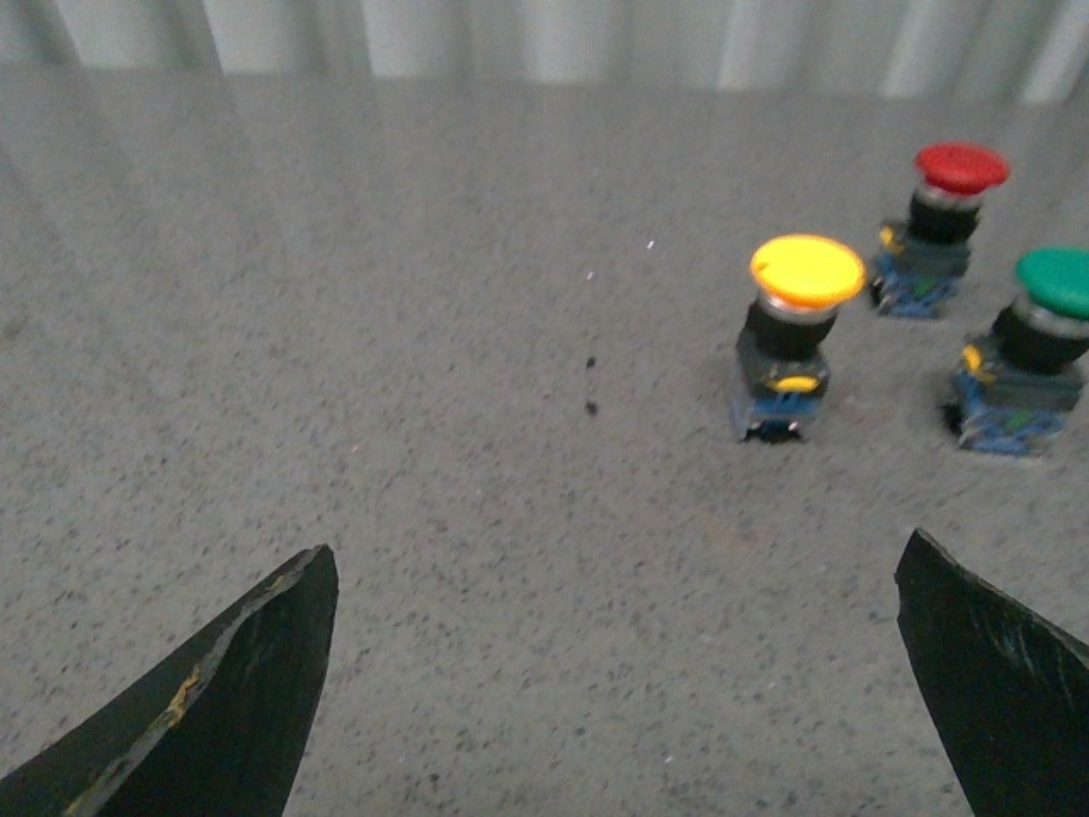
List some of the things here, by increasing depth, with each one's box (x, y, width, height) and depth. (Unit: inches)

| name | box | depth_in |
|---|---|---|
| green push button | [1016, 247, 73, 73] | 9.1 |
| yellow push button | [750, 235, 114, 75] | 9.2 |
| red push button | [915, 143, 94, 53] | 11.6 |

